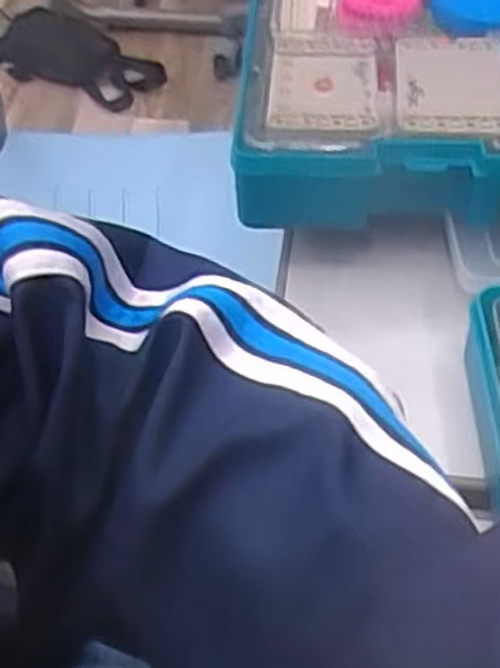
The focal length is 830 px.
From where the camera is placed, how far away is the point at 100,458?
284mm

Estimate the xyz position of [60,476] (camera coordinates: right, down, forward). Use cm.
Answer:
(-6.5, 4.9, 28.1)

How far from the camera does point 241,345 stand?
0.998 feet

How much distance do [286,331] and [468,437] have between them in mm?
140

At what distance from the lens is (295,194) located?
1.244 feet

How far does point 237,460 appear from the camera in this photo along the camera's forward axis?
270 mm

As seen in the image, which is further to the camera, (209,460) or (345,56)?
(345,56)

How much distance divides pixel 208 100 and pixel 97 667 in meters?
1.237

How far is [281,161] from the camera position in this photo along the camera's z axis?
37.1cm

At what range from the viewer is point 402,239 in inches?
16.08

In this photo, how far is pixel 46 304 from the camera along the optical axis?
0.280m

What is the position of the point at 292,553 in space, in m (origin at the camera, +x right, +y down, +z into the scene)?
(0.013, 0.068, 0.251)

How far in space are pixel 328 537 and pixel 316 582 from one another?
14 millimetres

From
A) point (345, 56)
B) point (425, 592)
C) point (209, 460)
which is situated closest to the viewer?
point (425, 592)

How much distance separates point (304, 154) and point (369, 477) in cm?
16.3

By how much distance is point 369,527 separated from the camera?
246 mm

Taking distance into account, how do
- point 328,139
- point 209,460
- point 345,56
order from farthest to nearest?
point 345,56, point 328,139, point 209,460

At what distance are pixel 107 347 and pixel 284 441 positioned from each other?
81 mm

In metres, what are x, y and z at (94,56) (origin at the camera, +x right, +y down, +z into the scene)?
(-0.267, -0.466, 1.528)

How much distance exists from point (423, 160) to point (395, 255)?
2.05 inches

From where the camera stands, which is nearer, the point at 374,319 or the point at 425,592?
the point at 425,592

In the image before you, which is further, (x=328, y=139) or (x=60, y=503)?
(x=328, y=139)

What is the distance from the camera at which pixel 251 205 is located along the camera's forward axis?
15.28 inches
